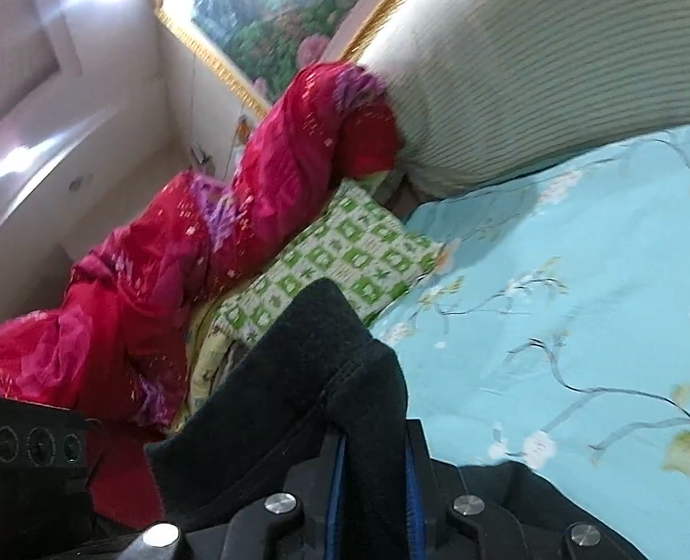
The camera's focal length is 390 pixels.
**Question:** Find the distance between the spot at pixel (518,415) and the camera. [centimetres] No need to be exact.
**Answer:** Estimated at 27cm.

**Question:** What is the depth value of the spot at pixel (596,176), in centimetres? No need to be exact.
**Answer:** Roughly 39cm.

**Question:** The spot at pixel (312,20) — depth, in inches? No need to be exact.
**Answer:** It's roughly 36in from the lens.

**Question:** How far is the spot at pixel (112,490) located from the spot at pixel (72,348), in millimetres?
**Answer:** It's about 242mm.

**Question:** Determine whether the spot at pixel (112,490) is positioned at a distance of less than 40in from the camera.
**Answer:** Yes

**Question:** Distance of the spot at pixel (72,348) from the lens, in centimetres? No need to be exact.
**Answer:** 46cm, roughly.

